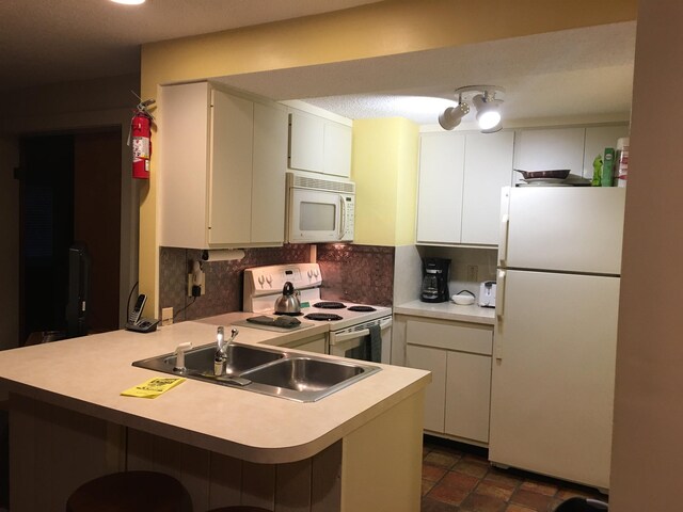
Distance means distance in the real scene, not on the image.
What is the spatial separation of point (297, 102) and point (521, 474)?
2.64 metres

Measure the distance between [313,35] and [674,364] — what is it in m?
1.97

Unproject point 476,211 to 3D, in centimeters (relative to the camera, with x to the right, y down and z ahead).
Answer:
(94, -31, 386)

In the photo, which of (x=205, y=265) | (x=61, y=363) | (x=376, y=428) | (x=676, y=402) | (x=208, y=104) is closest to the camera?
(x=676, y=402)

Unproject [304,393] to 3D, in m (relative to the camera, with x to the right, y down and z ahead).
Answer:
(-0.12, 0.46, 1.85)

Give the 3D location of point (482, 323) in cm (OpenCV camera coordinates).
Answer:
(90, 43, 352)

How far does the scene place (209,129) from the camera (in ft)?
8.90

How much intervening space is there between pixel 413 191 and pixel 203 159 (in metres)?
1.80

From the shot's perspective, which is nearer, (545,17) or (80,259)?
(545,17)

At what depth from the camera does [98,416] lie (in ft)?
5.59

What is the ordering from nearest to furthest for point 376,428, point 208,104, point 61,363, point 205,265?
point 376,428 → point 61,363 → point 208,104 → point 205,265

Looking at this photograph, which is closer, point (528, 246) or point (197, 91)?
point (197, 91)

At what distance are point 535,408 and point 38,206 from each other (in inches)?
151

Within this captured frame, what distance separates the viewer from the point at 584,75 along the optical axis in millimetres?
2656

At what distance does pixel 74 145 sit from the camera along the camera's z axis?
4234mm

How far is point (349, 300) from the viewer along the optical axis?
4.07 meters

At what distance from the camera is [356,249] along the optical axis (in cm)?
405

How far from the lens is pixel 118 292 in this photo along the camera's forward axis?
3.71 metres

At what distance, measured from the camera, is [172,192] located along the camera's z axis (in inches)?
111

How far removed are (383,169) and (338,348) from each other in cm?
135

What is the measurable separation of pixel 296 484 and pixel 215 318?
168 cm

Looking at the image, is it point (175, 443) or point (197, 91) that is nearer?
point (175, 443)

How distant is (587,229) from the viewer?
10.1 feet
